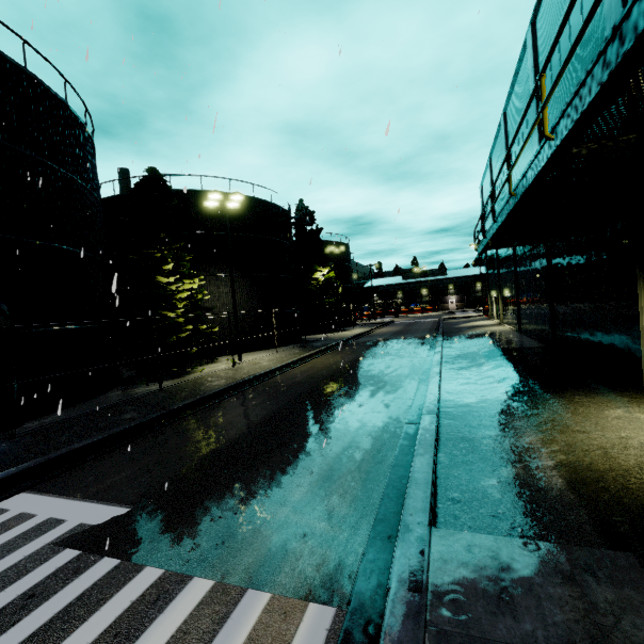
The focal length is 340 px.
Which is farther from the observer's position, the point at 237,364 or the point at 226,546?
the point at 237,364

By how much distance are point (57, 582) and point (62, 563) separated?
371 mm

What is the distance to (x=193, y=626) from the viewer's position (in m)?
3.22

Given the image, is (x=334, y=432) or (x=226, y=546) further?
(x=334, y=432)

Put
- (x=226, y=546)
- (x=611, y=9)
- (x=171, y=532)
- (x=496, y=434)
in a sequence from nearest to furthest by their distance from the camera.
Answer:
(x=226, y=546)
(x=171, y=532)
(x=496, y=434)
(x=611, y=9)

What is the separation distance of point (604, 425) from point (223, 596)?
732cm

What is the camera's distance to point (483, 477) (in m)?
5.78

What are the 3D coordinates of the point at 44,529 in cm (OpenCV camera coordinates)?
(-413, 308, 507)

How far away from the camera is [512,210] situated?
856 cm

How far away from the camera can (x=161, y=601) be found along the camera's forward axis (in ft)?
11.6

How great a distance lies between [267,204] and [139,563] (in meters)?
27.5

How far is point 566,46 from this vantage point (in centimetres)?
1279

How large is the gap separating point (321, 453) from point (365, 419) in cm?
214

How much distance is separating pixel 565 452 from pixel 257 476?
5.49 meters

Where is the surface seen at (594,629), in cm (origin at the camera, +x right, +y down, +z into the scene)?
(207, 234, 258)

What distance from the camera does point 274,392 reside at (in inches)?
495

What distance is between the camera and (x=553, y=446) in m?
6.33

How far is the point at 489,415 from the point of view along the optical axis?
8.73 metres

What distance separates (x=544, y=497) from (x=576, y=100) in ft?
17.7

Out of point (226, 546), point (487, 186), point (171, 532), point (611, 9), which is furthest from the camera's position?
point (487, 186)

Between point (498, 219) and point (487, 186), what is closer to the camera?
point (498, 219)

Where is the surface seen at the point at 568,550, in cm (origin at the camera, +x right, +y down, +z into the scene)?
(246, 227, 338)

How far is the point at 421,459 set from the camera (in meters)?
5.59
